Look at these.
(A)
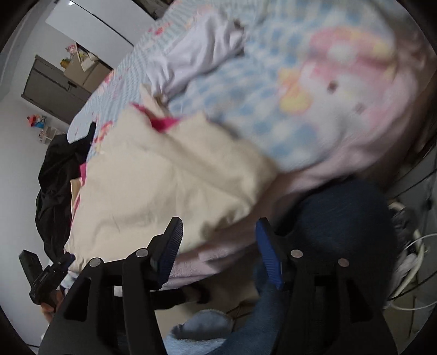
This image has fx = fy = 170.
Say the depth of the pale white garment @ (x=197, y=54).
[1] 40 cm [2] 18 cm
[2]
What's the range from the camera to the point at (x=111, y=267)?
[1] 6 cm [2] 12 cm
[1]
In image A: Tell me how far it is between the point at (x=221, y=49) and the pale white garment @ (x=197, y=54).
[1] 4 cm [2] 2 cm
[1]
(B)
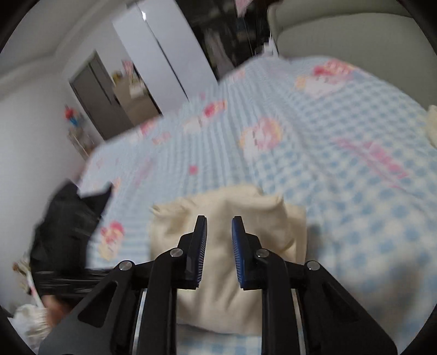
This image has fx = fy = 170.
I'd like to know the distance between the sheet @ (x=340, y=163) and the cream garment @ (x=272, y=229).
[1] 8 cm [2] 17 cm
[2]
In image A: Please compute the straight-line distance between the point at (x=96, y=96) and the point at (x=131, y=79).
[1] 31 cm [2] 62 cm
[2]
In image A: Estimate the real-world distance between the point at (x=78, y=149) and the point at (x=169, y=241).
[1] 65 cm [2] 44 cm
[1]
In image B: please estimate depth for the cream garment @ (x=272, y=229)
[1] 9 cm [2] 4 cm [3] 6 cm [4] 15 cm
[4]
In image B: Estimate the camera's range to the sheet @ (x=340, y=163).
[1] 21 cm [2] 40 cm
[1]
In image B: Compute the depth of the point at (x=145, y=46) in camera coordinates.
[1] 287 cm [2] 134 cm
[2]
